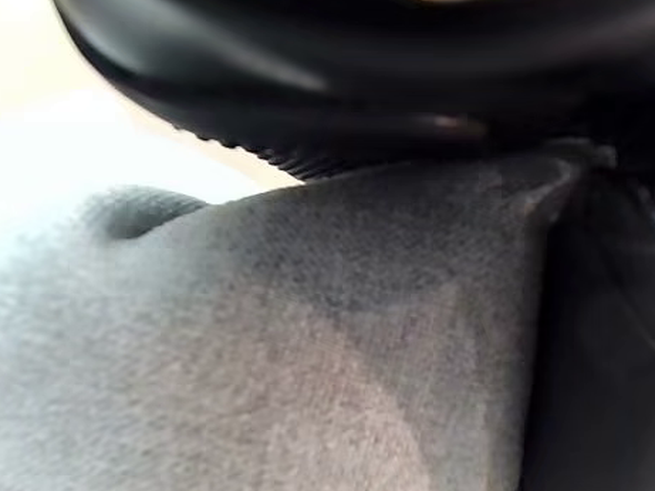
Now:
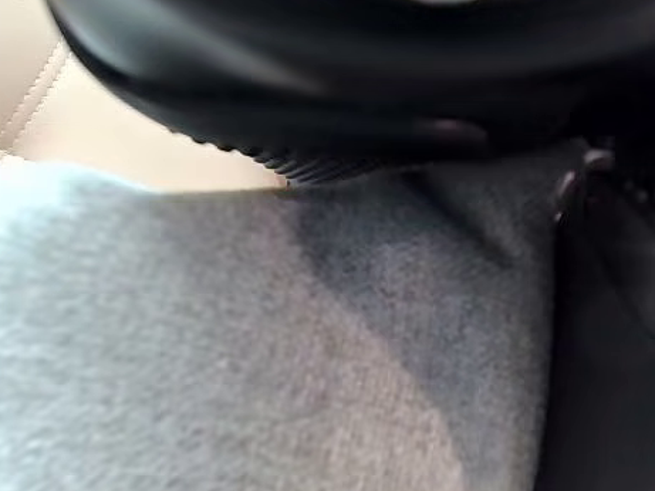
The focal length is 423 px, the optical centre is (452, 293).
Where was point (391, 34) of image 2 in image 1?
on the gripper
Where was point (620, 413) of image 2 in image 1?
on the gripper
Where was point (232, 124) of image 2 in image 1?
on the gripper
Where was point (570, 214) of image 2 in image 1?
on the gripper
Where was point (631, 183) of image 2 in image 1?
on the gripper
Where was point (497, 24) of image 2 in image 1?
on the gripper
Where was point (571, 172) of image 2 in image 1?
on the gripper
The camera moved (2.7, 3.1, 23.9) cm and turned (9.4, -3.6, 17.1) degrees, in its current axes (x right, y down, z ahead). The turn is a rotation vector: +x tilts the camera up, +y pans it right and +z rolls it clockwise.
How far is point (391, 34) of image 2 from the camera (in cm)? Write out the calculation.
Match in image 1: it moves with the camera, so can't triangulate
Estimated depth ≈ 5.1 cm
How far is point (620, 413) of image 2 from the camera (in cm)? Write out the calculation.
Match in image 1: it moves with the camera, so can't triangulate
Estimated depth ≈ 6.0 cm
